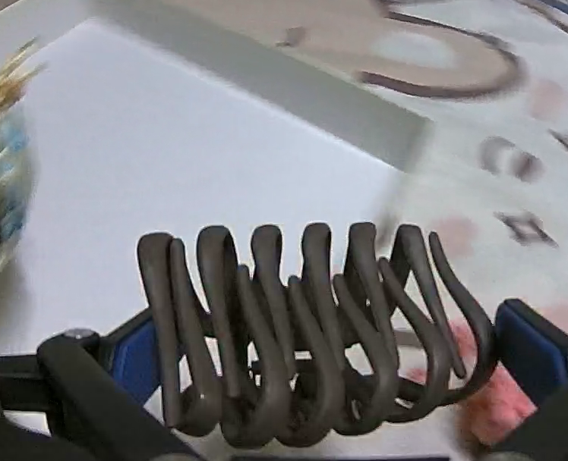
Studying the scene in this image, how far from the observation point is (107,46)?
0.427 meters

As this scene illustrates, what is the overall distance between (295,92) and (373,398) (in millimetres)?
287

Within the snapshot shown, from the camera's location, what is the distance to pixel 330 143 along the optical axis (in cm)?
37.6

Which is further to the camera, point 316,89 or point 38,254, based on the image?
point 316,89

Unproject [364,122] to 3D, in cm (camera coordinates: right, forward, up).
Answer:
(5.1, 36.0, 7.0)

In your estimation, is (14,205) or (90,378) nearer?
(90,378)

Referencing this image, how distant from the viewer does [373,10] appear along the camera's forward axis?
0.481 m

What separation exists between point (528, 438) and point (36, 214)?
1.071ft

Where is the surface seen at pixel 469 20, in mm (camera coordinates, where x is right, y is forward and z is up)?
(165, 466, 188)

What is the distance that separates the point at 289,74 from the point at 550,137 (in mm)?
198

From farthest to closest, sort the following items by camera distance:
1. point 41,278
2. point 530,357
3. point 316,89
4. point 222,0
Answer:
point 222,0
point 316,89
point 41,278
point 530,357

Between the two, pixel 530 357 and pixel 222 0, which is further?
pixel 222 0

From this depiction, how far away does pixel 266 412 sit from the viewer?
0.384ft

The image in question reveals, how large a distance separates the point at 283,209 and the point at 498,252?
13.3cm

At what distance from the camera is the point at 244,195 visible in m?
0.348

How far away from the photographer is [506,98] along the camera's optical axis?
40.9cm

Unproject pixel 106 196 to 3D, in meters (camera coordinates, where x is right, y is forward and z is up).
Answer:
(-0.110, 0.342, 0.019)

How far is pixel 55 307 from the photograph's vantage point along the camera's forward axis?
0.963ft

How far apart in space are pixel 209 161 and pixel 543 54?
29.7 cm

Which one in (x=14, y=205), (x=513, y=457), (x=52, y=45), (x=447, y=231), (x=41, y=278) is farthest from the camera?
(x=52, y=45)

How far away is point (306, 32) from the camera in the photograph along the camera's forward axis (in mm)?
462

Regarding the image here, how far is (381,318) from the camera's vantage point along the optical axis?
127 mm

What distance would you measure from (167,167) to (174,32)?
0.388ft
